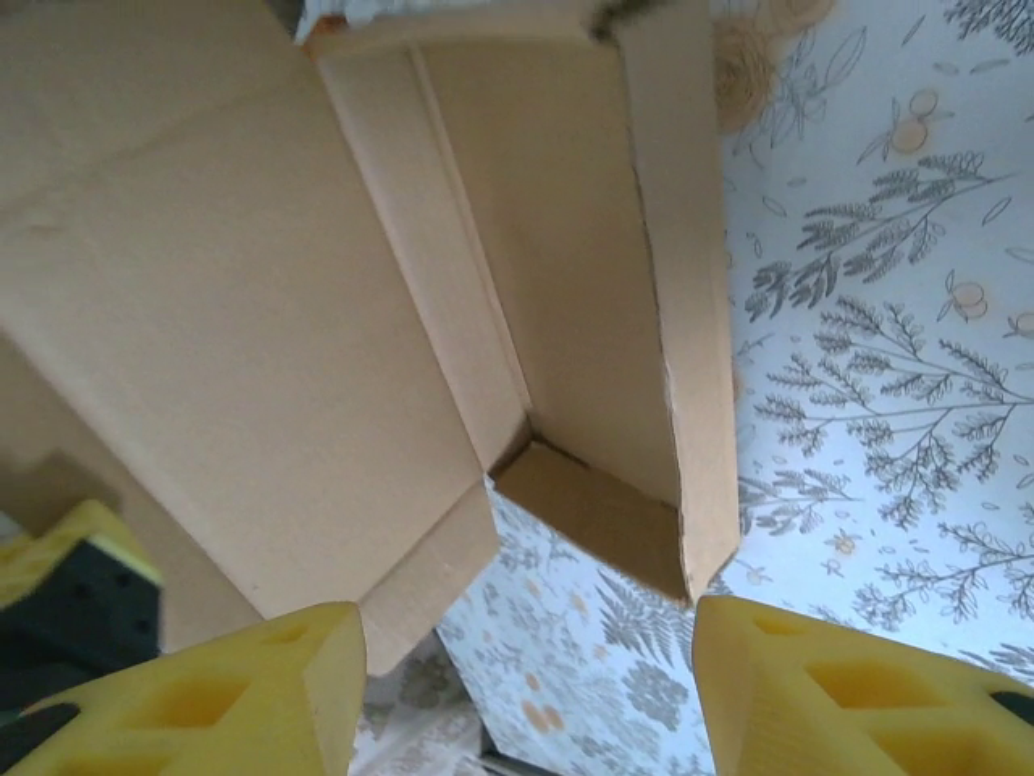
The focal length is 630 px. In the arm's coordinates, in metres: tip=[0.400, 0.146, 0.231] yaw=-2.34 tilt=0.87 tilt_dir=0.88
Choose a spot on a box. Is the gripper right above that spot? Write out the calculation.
Box: pixel (296, 314)
Where the gripper would land: (997, 287)
Gap right in the image ~ -0.226 m
Gap up in the image ~ -0.032 m
Image right, in the arm's axes = (cos(yaw), sin(yaw)) = (cos(-2.34), sin(-2.34)) = (-0.696, -0.718)
Image up, in the arm's axes = (-sin(yaw), cos(yaw)) = (0.718, -0.696)
Move = gap right * image right + gap up * image up = -0.226 * (-0.696, -0.718) + (-0.032) * (0.718, -0.696) = (0.134, 0.185) m
Target = tip + move = (0.400, 0.146) + (0.134, 0.185) = (0.534, 0.331) m
Length of the move = sqrt(0.134**2 + 0.185**2) = 0.228 m
Lined up (within 0.02 m)? 0.228 >= 0.02, so no
